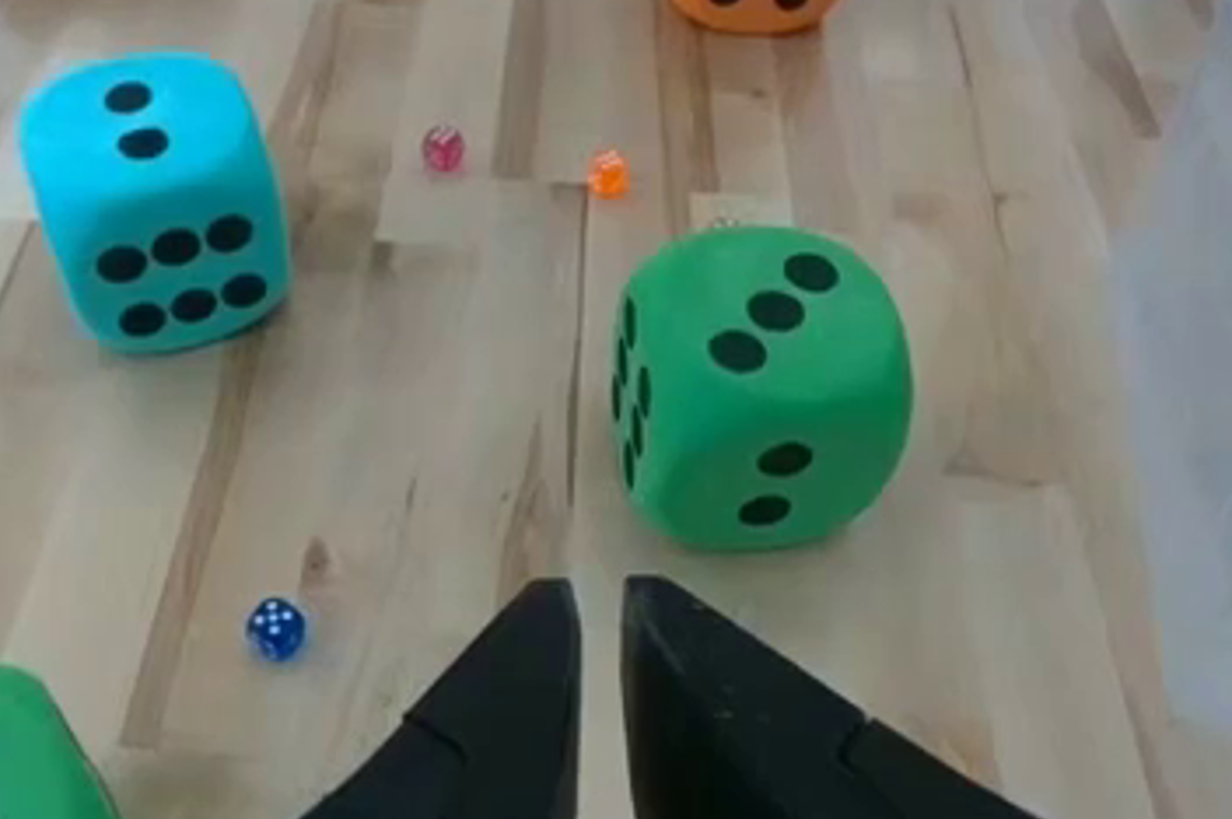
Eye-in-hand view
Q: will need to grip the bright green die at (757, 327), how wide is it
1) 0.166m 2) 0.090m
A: 2)
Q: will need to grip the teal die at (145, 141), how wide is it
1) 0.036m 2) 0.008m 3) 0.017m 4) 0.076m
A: 4)
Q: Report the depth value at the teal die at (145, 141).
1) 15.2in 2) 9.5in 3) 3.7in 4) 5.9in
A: 1)
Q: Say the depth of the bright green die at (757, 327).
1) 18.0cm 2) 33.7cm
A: 2)
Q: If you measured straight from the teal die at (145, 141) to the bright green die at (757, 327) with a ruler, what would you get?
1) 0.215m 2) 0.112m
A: 1)
